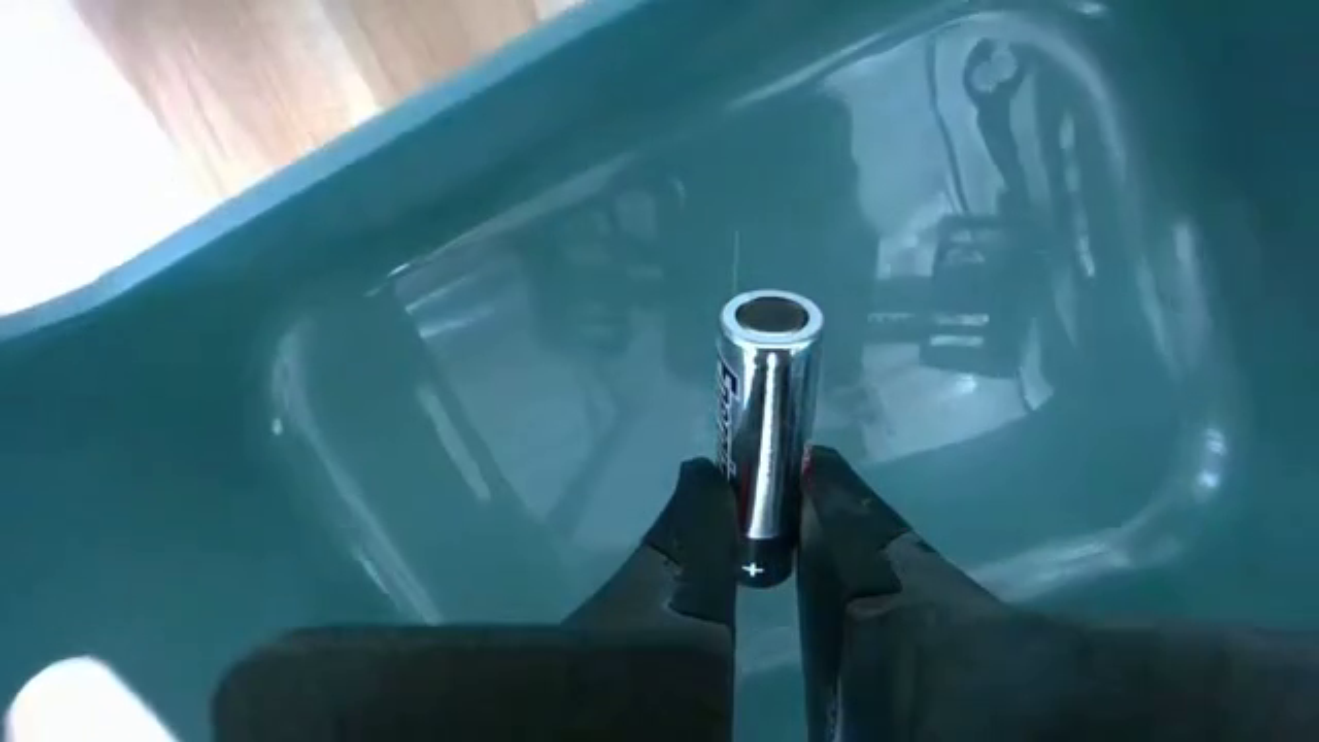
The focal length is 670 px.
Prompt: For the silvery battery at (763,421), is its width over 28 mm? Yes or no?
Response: no

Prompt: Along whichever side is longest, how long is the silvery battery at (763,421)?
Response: 39 mm

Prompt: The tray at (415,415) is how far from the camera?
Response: 141 mm

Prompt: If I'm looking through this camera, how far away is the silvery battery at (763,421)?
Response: 86 mm

